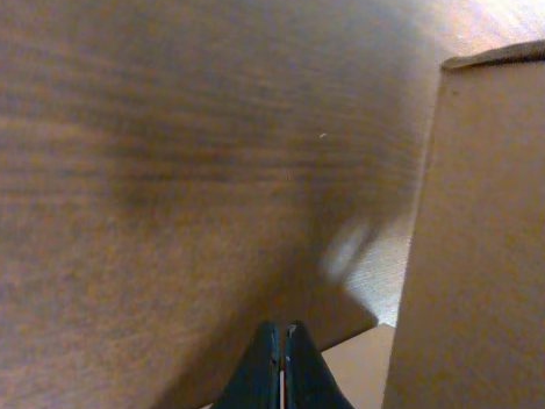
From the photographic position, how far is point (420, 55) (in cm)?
24.0

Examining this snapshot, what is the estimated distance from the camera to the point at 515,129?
107 millimetres

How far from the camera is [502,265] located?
0.356ft

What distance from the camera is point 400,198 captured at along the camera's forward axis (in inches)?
10.23

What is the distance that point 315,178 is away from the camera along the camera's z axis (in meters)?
0.194

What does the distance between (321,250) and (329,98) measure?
0.082 metres

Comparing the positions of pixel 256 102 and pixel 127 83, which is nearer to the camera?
pixel 127 83

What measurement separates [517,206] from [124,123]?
123 mm

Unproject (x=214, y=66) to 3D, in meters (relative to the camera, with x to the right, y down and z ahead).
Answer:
(-0.022, -0.052, 0.142)

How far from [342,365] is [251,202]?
0.375ft

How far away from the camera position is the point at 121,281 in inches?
5.31

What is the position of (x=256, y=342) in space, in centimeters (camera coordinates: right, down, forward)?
(-0.3, 2.9, 7.9)

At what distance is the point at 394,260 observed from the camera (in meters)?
0.273

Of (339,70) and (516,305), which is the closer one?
(516,305)

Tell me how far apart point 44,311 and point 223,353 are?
0.269 ft

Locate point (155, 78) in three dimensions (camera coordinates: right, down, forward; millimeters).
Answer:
(-39, -42, 128)

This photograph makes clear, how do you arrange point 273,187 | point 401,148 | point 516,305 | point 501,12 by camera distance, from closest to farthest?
point 516,305 → point 273,187 → point 401,148 → point 501,12

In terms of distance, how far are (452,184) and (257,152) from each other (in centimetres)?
8.0

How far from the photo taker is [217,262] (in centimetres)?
16.2

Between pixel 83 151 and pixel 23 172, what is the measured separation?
1.7 centimetres

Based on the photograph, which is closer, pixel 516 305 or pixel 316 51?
pixel 516 305

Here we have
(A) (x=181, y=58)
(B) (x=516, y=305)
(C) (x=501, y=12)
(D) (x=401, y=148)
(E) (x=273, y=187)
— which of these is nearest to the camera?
(B) (x=516, y=305)

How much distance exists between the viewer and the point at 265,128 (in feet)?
0.542
